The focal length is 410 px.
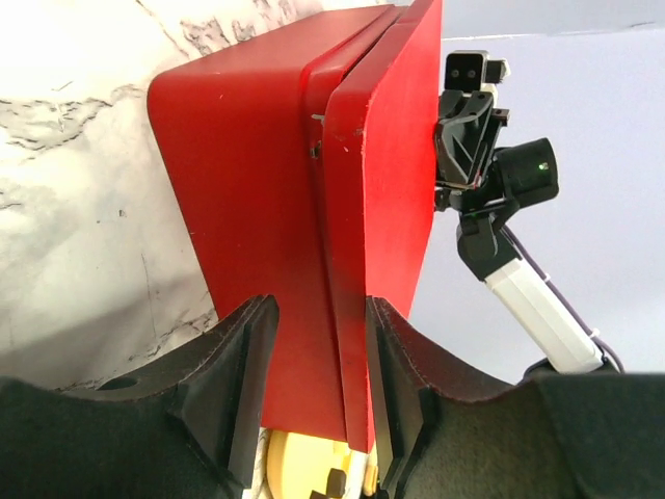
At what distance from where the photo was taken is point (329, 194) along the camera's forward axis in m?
0.123

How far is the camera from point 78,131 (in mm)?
110

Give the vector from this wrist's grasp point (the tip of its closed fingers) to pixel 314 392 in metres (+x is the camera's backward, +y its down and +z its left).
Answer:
(-0.051, 0.049, 0.004)

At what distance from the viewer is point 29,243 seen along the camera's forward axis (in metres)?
0.099

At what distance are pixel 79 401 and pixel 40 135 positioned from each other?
3.46 inches

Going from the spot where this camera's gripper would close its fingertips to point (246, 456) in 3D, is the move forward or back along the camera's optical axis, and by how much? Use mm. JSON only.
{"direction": "back", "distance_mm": 44}

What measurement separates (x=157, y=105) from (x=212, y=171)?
0.027 m

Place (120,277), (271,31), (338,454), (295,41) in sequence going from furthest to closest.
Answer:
(338,454) → (271,31) → (295,41) → (120,277)

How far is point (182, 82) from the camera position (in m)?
0.131

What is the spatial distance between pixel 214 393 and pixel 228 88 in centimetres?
9.2

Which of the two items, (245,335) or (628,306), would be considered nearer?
(245,335)

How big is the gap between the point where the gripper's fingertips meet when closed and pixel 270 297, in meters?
0.017

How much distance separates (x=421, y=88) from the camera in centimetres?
22.7

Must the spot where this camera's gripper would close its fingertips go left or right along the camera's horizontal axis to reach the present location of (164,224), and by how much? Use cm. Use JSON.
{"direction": "left", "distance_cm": 5.6}

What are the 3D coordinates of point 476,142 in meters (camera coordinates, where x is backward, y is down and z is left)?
(-0.399, -0.110, -0.138)

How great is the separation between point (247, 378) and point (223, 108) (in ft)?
0.267

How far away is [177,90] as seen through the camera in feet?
0.429

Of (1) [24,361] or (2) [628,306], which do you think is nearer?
(1) [24,361]

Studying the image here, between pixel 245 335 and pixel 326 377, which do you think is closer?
pixel 245 335

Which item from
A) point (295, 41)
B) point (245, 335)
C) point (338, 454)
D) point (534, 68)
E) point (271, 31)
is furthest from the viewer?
point (534, 68)

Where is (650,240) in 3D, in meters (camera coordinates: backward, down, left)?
(-0.761, -0.026, -0.596)

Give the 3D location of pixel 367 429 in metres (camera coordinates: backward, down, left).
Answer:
(-0.197, 0.085, -0.015)

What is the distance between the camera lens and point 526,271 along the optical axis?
49.5cm

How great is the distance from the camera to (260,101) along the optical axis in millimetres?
122

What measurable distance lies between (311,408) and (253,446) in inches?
3.89

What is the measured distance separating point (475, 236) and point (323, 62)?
1.286ft

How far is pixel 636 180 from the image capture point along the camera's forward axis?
2.450ft
